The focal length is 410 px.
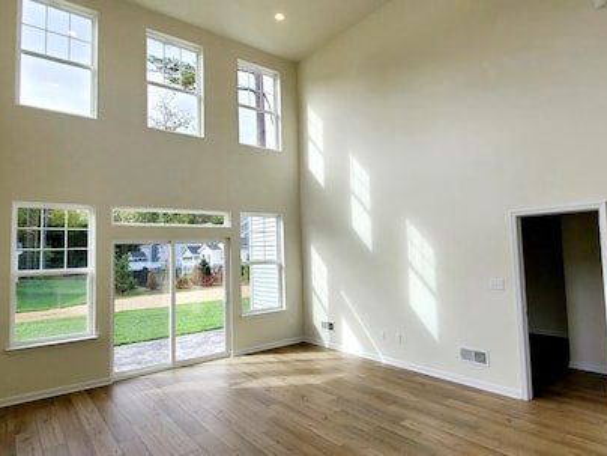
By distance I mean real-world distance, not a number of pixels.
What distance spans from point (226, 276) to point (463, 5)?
16.1ft

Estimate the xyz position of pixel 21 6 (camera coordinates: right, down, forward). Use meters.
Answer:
(-3.28, -2.59, 5.04)

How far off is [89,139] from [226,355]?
3552 millimetres

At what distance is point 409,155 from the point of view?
5277 millimetres

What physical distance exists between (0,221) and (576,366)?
7.13m

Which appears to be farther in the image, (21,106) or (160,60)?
(160,60)

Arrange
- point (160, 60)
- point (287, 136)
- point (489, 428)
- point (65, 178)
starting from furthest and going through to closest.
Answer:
point (287, 136) → point (160, 60) → point (65, 178) → point (489, 428)

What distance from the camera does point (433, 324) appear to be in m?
4.95

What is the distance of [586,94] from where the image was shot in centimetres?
364

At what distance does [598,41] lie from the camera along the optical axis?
11.7ft

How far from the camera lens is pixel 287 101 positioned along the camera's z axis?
23.9ft

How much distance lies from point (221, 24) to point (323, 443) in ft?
19.0

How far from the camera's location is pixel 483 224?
4427 millimetres

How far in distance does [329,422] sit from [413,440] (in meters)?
0.81

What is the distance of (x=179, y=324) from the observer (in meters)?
5.96

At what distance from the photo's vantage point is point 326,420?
383cm

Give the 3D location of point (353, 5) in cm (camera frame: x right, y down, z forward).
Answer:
(73, -315, 570)

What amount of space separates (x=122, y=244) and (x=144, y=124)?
1.67 m

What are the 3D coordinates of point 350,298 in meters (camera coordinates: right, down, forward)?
(0.75, 1.09, 6.20)

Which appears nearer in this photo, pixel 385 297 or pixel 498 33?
pixel 498 33

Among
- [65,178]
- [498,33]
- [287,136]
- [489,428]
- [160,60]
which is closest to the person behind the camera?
[489,428]

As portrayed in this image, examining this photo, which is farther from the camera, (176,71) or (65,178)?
(176,71)

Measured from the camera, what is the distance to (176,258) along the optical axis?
19.7ft
